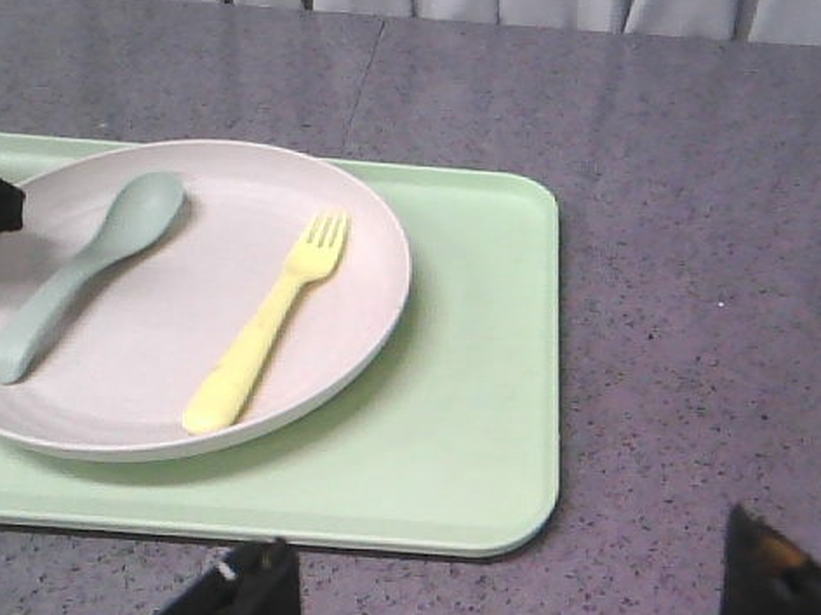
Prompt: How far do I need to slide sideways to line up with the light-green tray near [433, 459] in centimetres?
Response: 2.8 to the left

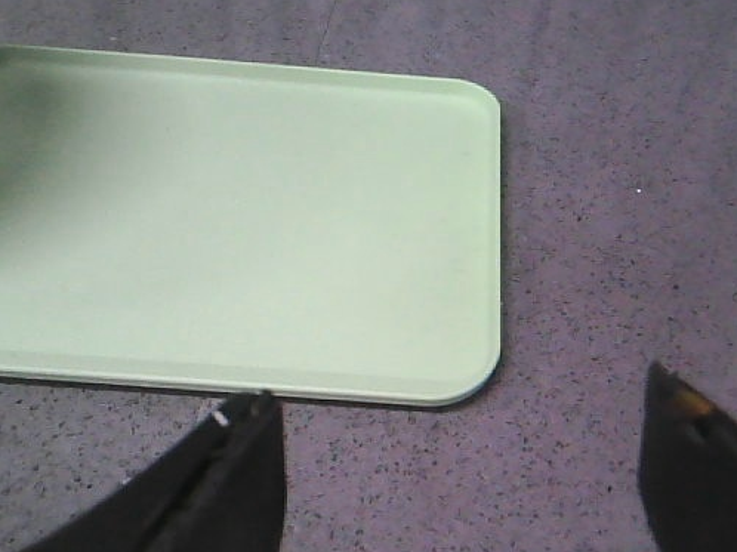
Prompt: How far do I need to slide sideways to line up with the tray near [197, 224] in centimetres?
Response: 14.3 to the left

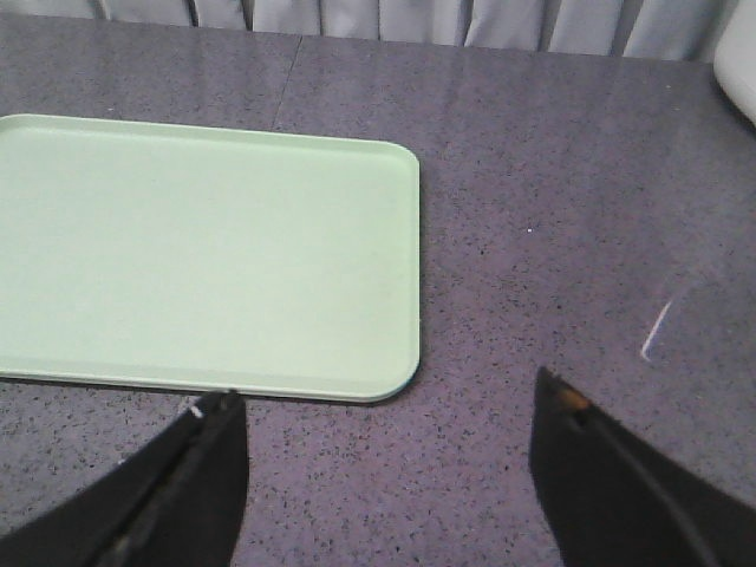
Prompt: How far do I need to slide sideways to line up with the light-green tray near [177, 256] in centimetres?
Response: 14.3 to the left

